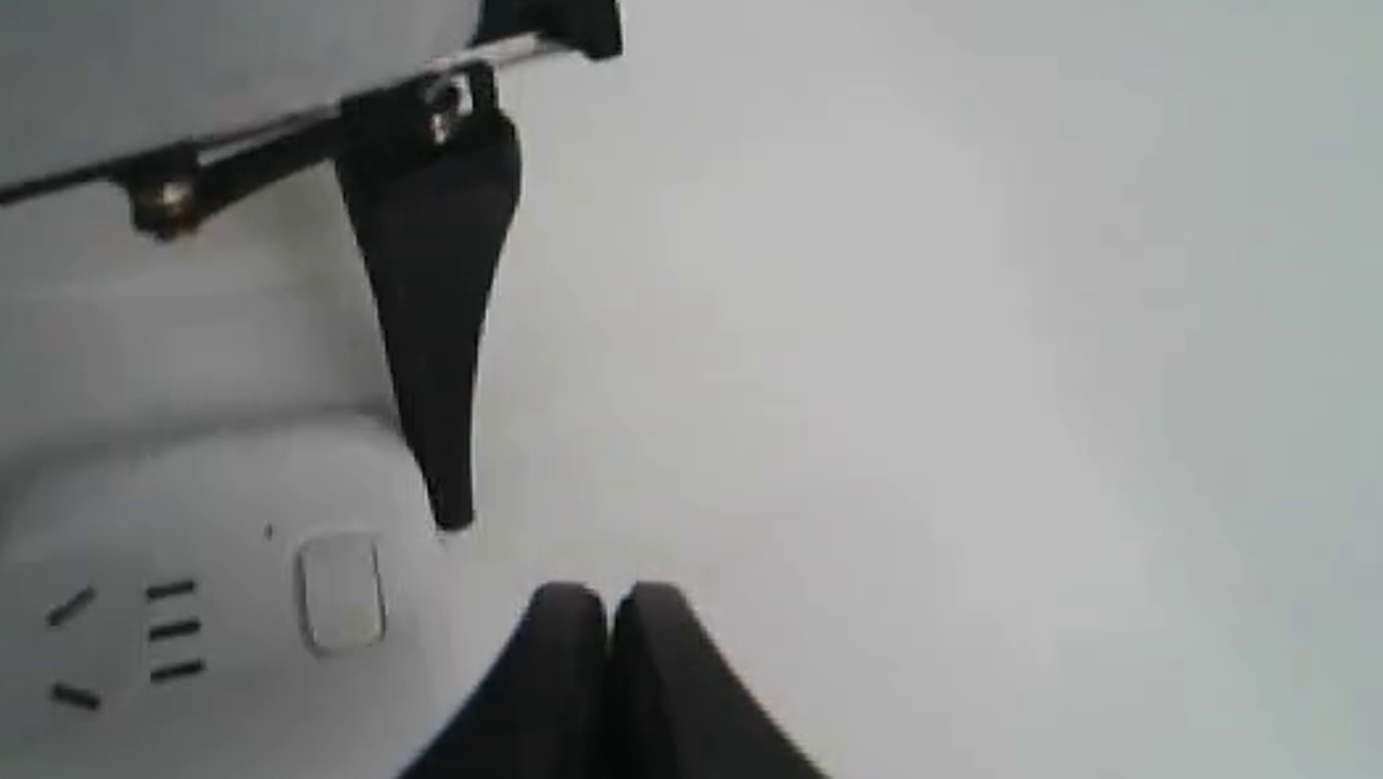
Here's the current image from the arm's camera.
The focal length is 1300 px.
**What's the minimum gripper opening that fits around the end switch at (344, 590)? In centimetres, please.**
1.3

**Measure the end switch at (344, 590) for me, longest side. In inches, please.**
0.7

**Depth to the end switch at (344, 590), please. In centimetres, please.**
20.6

